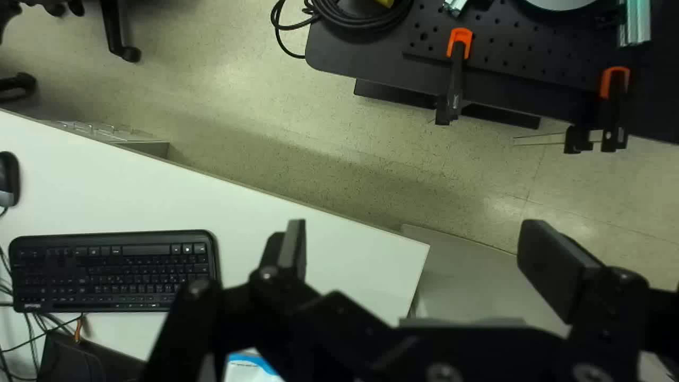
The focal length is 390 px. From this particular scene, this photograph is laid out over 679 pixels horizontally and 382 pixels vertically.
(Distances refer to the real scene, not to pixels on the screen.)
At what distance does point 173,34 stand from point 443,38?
139.9cm

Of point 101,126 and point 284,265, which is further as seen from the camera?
point 101,126

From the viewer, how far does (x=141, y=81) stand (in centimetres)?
162.5

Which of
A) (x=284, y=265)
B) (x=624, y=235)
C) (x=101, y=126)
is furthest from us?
(x=101, y=126)

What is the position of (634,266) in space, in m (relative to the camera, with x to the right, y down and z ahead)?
(1.057, 0.264, 1.404)

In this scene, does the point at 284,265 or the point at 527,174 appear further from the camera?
the point at 527,174

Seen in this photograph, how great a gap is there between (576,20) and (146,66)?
62.90 inches

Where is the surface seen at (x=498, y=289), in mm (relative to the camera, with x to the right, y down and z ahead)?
(393, 241, 972)

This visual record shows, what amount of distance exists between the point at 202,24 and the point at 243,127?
438 mm

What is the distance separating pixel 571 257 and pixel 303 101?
146.7 cm

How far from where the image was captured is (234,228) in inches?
31.15

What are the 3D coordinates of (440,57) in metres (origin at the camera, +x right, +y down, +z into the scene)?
(0.136, -0.185, 0.532)

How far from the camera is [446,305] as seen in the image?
0.78m

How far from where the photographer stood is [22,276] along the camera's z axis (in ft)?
2.82

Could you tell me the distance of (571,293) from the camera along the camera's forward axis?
5.05 inches

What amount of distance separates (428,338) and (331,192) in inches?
57.74

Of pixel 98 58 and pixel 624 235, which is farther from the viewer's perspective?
pixel 98 58

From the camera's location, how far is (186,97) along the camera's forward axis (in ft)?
5.26

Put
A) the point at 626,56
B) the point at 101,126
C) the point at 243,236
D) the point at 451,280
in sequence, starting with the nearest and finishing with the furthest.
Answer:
the point at 626,56, the point at 243,236, the point at 451,280, the point at 101,126

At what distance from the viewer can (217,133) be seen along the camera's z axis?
1.60 meters

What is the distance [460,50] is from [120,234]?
29.48 inches

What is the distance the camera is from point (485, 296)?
2.956 feet

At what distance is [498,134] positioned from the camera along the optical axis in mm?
1422
